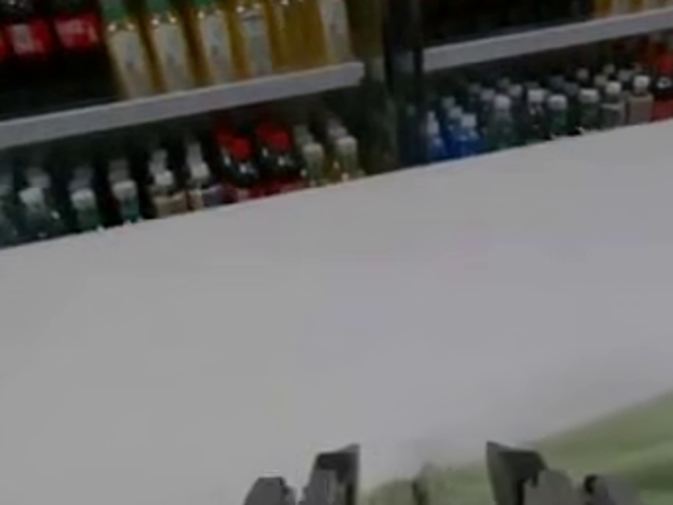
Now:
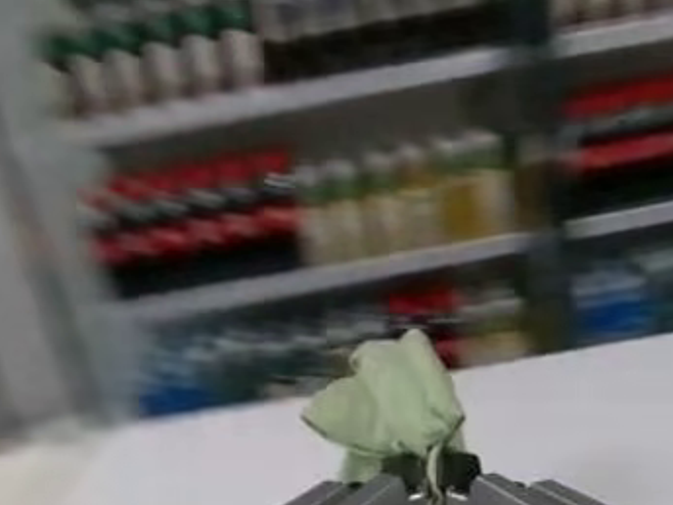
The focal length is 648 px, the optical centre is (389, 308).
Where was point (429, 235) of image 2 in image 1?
[261, 62]
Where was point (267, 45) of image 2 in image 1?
out of view
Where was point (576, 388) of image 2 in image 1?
[465, 197]
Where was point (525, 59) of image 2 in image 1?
out of view
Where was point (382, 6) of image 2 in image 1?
out of view
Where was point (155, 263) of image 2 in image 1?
out of view
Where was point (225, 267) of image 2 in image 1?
[6, 95]
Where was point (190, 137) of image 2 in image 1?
out of view
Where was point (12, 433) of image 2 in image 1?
out of view
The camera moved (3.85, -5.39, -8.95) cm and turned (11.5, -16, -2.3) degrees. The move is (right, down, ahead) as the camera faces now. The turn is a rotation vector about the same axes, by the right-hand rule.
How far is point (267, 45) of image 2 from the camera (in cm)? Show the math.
In image 1: out of view, so can't triangulate
Depth ≈ 123.2 cm
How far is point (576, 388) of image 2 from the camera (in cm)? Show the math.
In image 1: (465, 197)
Lens distortion: small
Without the rotation = (465, 197) rotated by (-11.5, 16, 2.3) degrees = (660, 333)
Shift in x = 660 − 576 = 84 px
Pixels from centre = 660 − 389 = 271 px
Depth = (focal length × move right − pixels from centre × move ahead) ÷ shift = (648 × 3.85 − 271 × (-8.95)) ÷ 84 = (2494.8 − (-2425.45)) ÷ 84 = 4920.25 ÷ 84 = 58.6 cm
